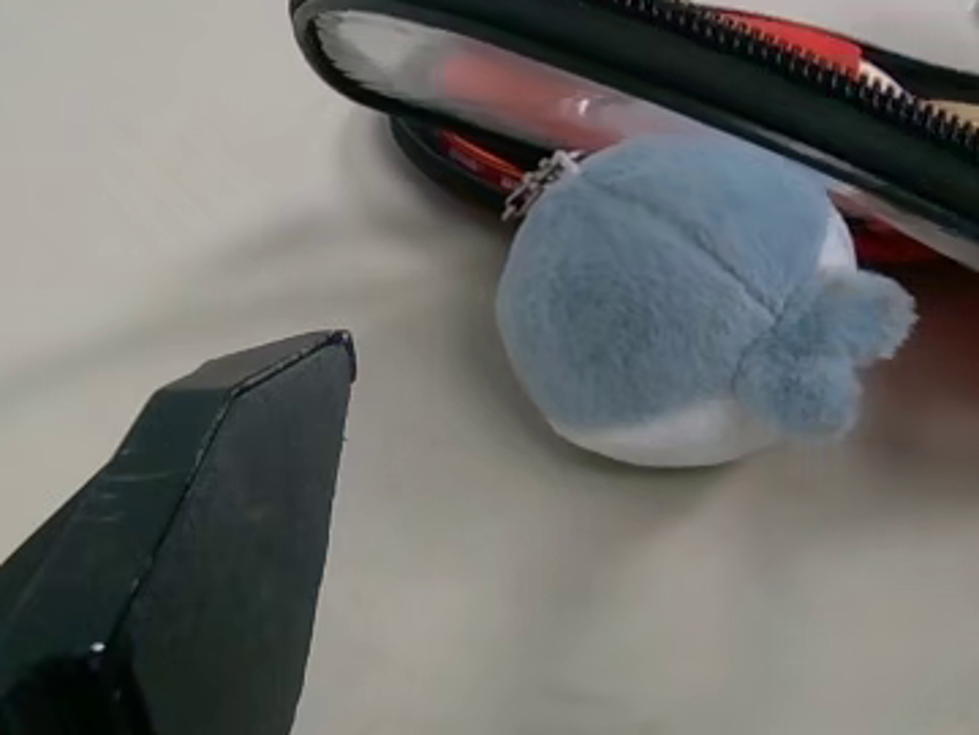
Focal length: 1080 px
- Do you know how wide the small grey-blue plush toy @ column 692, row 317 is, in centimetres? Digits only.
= 7.1
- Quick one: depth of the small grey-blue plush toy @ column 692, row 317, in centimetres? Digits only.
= 19.6
